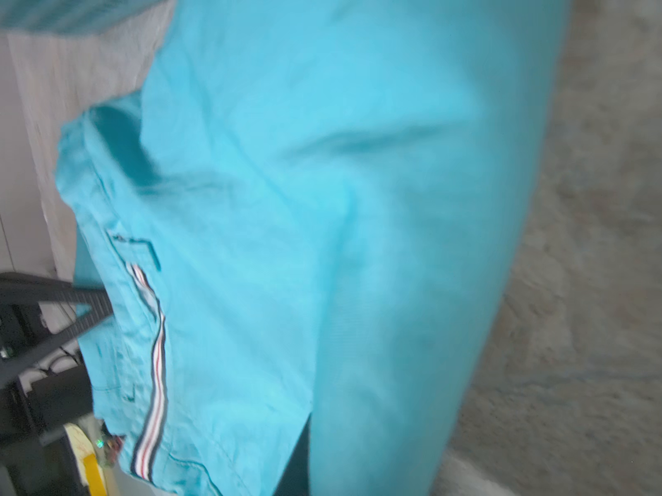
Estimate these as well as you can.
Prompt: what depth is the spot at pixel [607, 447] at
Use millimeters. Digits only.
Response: 69

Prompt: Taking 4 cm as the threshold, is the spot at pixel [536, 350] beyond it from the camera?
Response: Yes.

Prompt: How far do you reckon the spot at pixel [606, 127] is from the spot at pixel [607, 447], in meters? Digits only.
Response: 0.077

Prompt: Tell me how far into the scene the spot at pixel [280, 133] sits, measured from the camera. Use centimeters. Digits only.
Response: 7.3

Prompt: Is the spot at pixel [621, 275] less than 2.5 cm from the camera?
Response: No.

